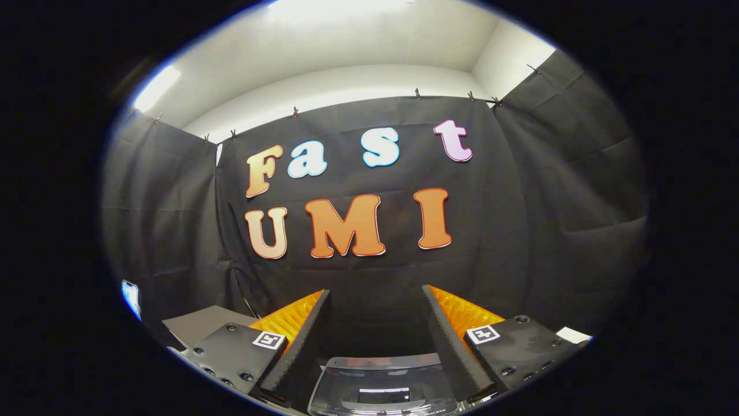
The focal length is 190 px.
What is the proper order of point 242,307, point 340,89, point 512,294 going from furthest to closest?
point 340,89 > point 242,307 > point 512,294

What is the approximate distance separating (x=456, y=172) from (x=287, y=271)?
1.091m

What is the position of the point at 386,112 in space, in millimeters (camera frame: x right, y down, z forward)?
(78, -687, 945)

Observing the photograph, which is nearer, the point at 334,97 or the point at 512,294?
the point at 512,294

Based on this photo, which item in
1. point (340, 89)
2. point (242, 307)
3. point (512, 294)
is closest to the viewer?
point (512, 294)

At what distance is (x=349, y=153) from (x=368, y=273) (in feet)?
2.336

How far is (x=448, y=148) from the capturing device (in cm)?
88.4

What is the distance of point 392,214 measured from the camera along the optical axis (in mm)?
891

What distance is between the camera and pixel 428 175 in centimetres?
88.3

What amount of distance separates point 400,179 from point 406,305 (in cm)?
72.1

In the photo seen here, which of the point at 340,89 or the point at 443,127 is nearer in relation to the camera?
the point at 443,127

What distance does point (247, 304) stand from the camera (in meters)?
0.908

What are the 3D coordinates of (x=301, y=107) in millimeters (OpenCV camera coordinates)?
(-500, -875, 1046)

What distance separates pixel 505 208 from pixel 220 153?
1.956 meters

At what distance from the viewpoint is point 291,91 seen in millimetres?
1080

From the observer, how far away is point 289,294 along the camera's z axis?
3.090 feet

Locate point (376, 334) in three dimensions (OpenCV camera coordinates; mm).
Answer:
(17, 750, 854)

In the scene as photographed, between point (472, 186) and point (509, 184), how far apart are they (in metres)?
0.243

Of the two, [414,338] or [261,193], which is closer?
[414,338]

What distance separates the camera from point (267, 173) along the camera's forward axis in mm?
1000

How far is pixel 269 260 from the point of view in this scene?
96.8 centimetres

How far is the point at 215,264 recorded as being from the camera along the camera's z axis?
873mm

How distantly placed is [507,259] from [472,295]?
289 mm
